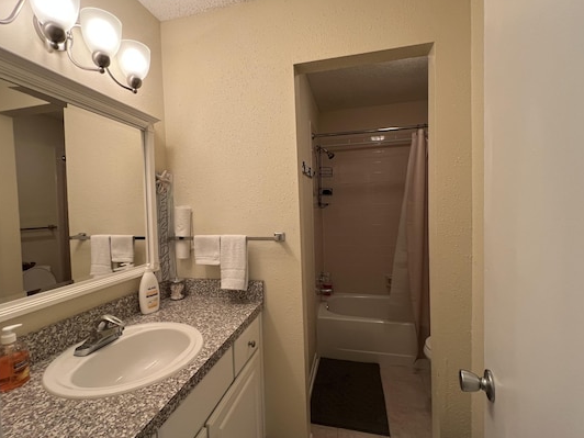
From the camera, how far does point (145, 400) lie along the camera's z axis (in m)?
0.65

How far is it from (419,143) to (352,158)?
701 mm

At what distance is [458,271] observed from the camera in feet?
4.07

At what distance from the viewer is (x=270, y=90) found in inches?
53.1

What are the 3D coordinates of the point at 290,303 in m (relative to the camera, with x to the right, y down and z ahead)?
(-0.02, 0.44, 1.39)

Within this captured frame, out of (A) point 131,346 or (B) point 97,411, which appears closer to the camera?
(B) point 97,411

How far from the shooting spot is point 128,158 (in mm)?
1236

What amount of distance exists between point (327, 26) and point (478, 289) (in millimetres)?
1368

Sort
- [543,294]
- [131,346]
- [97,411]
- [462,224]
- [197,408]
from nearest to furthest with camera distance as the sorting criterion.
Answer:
1. [543,294]
2. [97,411]
3. [197,408]
4. [131,346]
5. [462,224]

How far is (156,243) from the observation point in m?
1.34

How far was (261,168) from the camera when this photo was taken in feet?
4.51

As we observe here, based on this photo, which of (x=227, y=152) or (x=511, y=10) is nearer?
(x=511, y=10)

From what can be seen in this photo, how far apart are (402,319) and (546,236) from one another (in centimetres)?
226

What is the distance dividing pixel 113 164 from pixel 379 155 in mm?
2383

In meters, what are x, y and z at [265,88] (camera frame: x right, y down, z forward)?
(-0.15, -0.67, 1.35)

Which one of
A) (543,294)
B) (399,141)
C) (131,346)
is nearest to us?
(543,294)

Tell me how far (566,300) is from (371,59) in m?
1.29

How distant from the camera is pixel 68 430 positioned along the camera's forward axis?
56 cm

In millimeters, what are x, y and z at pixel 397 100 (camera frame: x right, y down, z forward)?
(1006, -1146, 2622)

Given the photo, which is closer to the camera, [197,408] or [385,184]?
[197,408]

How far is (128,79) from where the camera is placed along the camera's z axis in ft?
3.76

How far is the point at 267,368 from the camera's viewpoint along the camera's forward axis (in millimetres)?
1434

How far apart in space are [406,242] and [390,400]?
1241mm
